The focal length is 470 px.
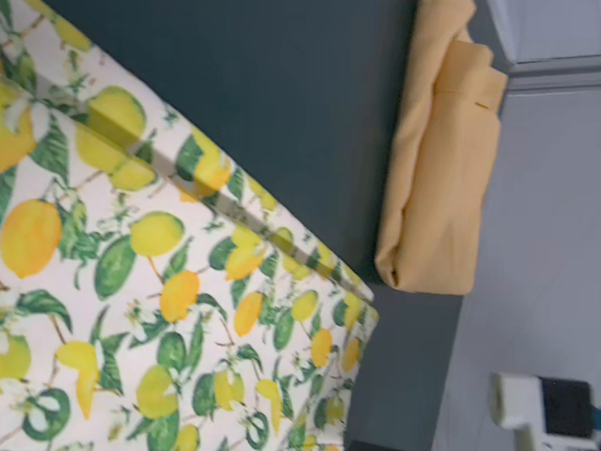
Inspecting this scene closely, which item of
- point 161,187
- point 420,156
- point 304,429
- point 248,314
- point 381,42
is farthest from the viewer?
point 420,156

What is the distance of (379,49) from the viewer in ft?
1.138

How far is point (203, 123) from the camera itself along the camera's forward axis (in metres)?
0.205

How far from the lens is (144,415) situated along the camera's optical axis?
18.3 cm

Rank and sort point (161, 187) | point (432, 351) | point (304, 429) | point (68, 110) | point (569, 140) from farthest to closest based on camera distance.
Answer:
point (569, 140)
point (432, 351)
point (304, 429)
point (161, 187)
point (68, 110)

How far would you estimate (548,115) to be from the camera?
697mm

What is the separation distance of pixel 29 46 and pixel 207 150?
0.085 metres

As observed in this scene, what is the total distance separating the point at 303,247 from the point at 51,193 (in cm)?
16.8

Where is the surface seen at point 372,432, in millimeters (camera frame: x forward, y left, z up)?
(436, -59, -171)

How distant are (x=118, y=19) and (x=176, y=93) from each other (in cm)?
3.6

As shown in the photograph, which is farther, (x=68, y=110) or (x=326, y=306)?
(x=326, y=306)

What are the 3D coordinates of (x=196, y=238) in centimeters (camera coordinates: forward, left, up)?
(20.0, 4.5, -0.5)

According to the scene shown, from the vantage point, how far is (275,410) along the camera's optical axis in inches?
10.65

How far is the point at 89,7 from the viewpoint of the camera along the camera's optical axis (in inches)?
5.92

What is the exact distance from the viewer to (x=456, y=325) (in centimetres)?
64.1

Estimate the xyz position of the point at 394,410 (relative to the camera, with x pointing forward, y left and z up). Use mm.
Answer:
(479, -84, -166)

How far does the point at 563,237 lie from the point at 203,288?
57.1cm

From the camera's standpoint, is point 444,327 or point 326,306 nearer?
point 326,306

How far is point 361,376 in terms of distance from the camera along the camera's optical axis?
1.299ft

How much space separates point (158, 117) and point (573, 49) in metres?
0.636

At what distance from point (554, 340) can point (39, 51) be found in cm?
65.7

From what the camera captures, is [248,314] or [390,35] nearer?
[248,314]

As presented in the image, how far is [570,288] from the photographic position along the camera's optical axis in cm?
65.3
